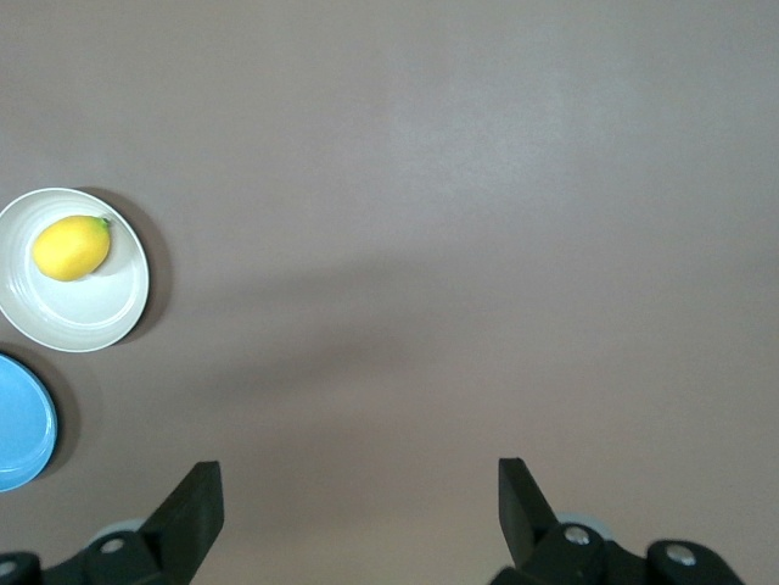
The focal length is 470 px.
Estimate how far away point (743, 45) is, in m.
0.502
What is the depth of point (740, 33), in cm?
50.0
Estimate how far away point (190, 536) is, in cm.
12.4
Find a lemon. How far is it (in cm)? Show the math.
Position in the image: (68, 250)
Edges: (60, 219), (86, 273)
Apparent size = √((86 - 60)² + (273 - 219)²) = 60 px
Actual size ≈ 6.3 cm
Distance from the camera = focal length · actual size / apparent size = 470 · 6.3 / 60 = 49.4 cm
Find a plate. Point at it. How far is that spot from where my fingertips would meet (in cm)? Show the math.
Where the fingertips would meet: at (361, 466), depth ≈ 16.4 cm
Plate: at (88, 313), depth ≈ 57.4 cm
Ahead = object depth - fingertip depth = 57.4 - 16.4 = 41.0 cm
Right of the fingertips ≈ -36.3 cm
Down from the fingertips ≈ -3.6 cm
Distance = √(ahead² + right² + down²) = √(41.0² + (-36.3)² + (-3.6)²) = 54.9 cm
